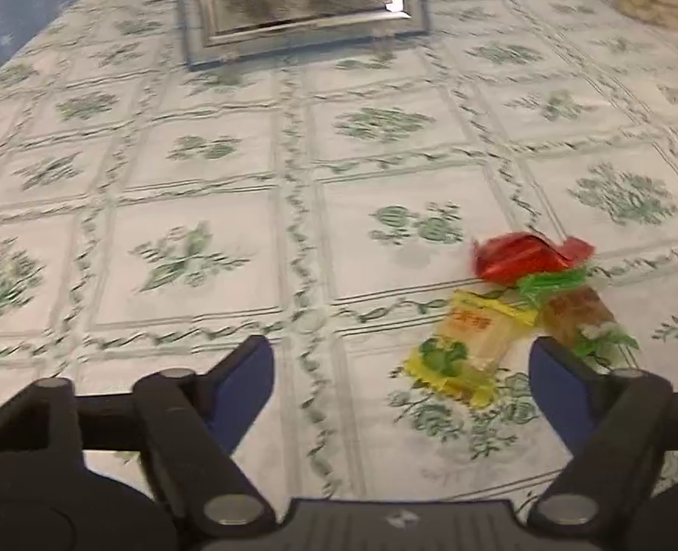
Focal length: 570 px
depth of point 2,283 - 24cm
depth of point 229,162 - 29cm
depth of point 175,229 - 26cm
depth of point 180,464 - 7cm
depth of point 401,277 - 22cm
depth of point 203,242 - 25cm
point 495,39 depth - 39cm
